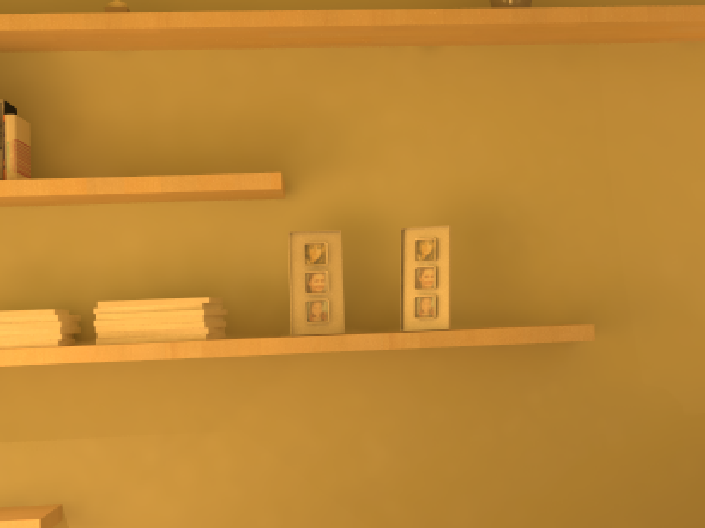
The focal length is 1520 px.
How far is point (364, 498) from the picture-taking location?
13.2 ft

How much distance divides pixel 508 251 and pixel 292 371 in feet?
2.13

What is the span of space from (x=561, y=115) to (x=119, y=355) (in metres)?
1.31

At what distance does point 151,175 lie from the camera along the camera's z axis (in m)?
4.04

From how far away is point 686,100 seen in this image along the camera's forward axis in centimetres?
407

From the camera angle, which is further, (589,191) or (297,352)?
(589,191)

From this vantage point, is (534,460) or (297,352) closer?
(297,352)

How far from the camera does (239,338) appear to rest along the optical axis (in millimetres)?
3924

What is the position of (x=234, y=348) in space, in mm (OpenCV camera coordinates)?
(-279, 202, 3730)

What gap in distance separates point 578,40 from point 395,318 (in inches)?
35.0

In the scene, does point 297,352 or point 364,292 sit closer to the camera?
point 297,352

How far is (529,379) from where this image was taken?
159 inches

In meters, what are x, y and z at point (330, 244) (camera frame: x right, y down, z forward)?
(-0.05, -0.05, 3.90)

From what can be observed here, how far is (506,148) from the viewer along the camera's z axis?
406 centimetres

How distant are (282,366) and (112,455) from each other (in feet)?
1.57

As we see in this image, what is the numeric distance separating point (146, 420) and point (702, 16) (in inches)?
69.3

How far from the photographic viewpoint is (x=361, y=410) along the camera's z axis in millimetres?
4029

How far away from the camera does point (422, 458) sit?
4.03 meters

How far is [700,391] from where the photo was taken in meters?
4.04

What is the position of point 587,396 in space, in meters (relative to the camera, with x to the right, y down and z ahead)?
(0.63, 0.36, 4.04)

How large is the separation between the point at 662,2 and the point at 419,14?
0.76 m
